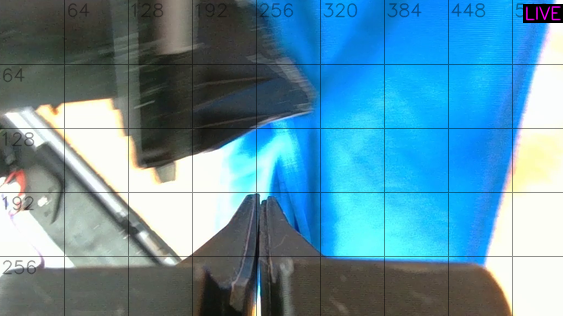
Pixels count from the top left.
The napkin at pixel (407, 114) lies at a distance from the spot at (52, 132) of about 34.3 cm.
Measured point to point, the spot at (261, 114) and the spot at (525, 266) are 14.9 cm apart.
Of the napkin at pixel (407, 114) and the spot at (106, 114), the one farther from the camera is the spot at (106, 114).
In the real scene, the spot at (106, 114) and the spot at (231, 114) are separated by 18.9 cm, point to point.
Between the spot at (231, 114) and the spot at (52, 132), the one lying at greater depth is the spot at (52, 132).
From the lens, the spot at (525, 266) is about 17.8 cm away.
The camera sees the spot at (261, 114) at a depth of 17.4 cm.
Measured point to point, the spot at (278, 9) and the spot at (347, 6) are 3.8 cm apart.
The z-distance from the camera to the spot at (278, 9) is 19.1 cm.
